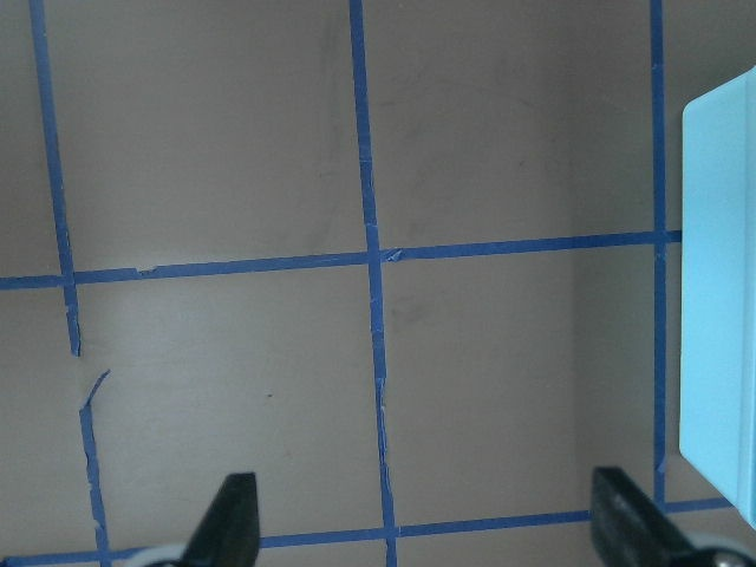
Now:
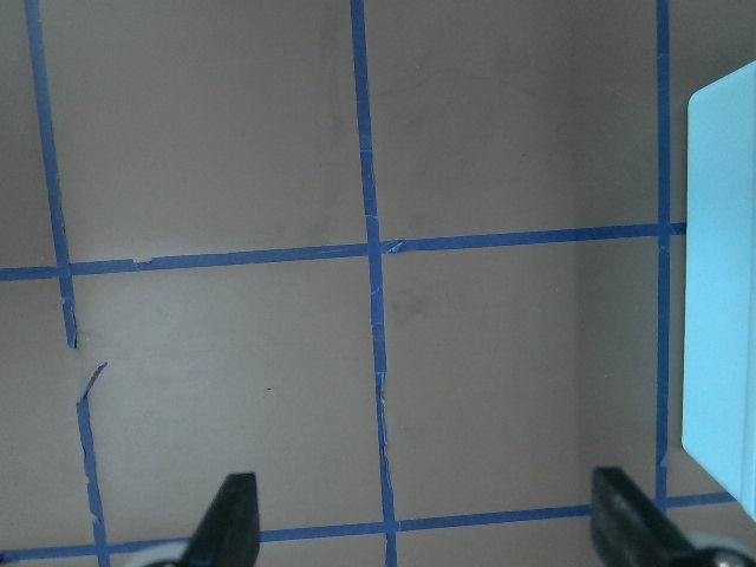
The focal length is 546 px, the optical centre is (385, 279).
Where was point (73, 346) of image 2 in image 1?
[77, 354]
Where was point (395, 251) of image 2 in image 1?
[394, 259]
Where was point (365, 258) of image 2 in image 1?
[365, 266]
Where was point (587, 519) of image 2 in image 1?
[586, 523]
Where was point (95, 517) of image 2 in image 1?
[97, 524]
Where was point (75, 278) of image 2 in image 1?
[79, 286]
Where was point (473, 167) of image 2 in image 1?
[471, 176]
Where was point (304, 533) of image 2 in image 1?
[304, 539]
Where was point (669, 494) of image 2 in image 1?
[667, 499]
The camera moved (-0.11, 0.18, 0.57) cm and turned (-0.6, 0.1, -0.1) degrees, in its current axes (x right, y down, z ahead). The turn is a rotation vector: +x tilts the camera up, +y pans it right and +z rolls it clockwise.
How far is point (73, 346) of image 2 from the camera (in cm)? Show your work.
In image 1: (77, 354)
Lens distortion: small
Corrected for the turn = (77, 354) rotated by (0.6, -0.1, 0.1) degrees = (76, 348)
Disparity in x = 76 − 73 = 3 px, too small to triangulate
Depth by eye ≈ 43.9 cm
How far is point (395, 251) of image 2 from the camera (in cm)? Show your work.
In image 1: (394, 259)
Lens distortion: small
Corrected for the turn = (394, 259) rotated by (0.6, -0.1, 0.1) degrees = (393, 253)
Disparity in x = 393 − 395 = -2 px, too small to triangulate
Depth by eye ≈ 43.9 cm
